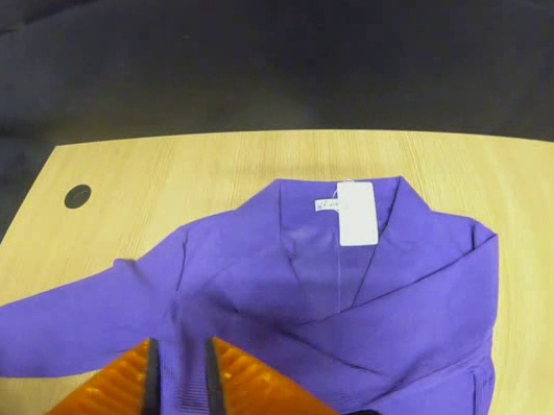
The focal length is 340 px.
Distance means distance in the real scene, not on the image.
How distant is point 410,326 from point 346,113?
31.8cm

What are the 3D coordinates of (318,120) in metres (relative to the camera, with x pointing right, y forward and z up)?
(0.067, 0.479, 0.142)

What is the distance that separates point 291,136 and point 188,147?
0.549 feet

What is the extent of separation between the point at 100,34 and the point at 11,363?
1.637 ft

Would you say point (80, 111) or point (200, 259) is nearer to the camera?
point (200, 259)

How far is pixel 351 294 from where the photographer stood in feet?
1.127

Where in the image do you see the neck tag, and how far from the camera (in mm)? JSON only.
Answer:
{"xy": [357, 213], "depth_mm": 412}

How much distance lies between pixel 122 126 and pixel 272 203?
0.294m

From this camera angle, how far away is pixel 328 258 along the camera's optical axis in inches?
15.05

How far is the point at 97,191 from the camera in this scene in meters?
0.488

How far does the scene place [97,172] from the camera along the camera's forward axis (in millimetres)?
512

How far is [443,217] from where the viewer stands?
0.397m

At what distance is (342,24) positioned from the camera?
295 millimetres

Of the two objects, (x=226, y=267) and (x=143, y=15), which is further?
(x=226, y=267)

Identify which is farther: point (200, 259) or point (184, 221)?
point (184, 221)

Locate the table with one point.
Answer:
(552, 313)

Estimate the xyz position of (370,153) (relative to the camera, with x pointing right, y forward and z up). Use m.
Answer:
(0.143, 0.479, 0.087)

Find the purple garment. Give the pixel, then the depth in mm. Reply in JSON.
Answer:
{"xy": [396, 313], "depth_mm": 321}

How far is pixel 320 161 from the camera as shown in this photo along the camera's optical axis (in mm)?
481

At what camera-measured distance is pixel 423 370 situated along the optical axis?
0.277m
